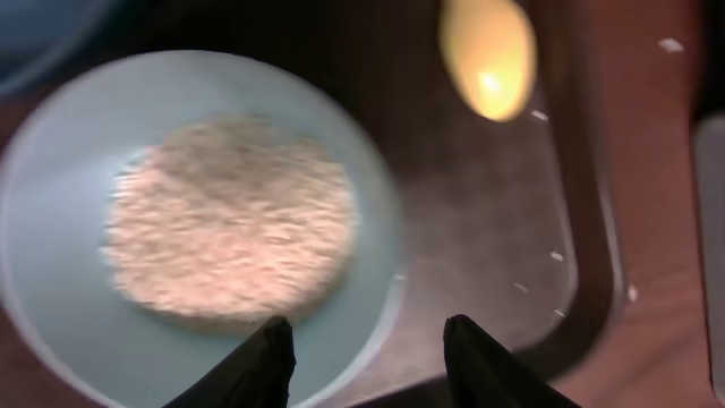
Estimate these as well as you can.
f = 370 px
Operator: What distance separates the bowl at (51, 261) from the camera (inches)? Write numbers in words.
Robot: Five inches
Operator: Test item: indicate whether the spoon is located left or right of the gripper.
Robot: Right
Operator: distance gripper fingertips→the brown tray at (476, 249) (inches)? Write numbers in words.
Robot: Four inches
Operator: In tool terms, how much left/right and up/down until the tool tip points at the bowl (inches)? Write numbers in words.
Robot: Four inches to the left, then zero inches up
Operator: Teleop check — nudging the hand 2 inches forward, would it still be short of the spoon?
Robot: Yes
